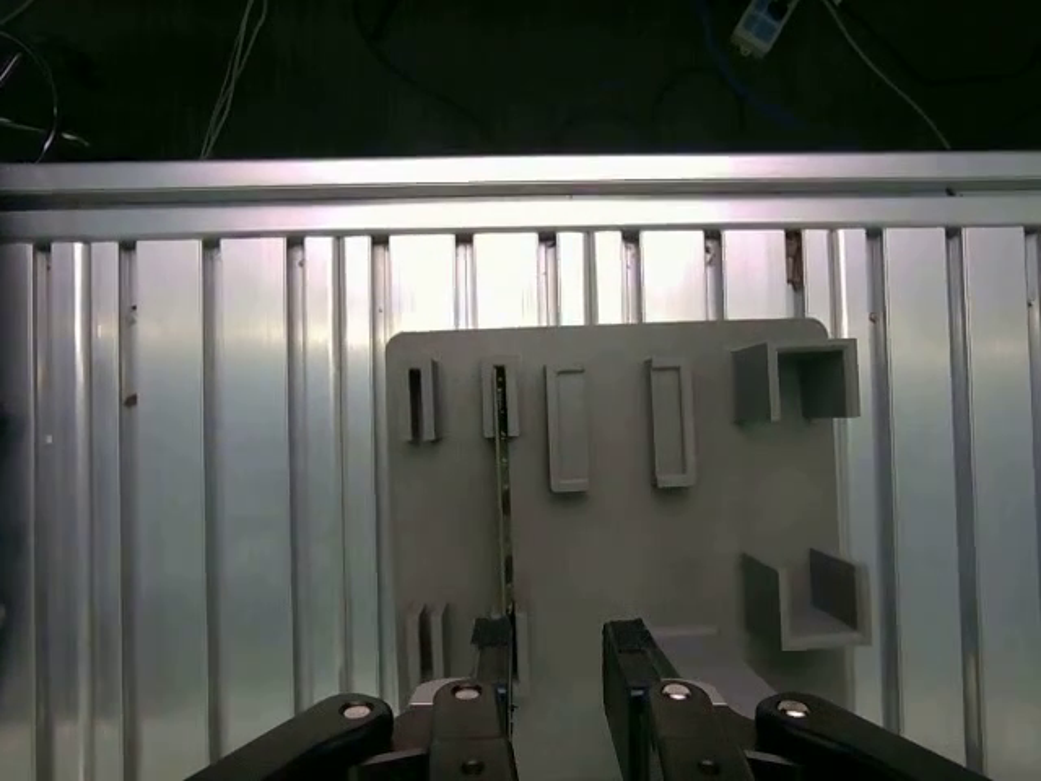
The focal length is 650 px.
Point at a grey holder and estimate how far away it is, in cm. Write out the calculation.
Position in the image: (810, 606)
Endpoints: (743, 604), (865, 595)
Size in pixels = √((865 - 743)² + (604 - 595)²) = 122 px
Real size ≈ 5.0 cm
Distance from the camera = focal length × real size / size in pixels = 650 × 5.0 / 122 = 26.6 cm
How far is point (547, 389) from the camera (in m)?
0.287
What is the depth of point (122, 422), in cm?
30.0
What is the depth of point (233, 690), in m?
0.295
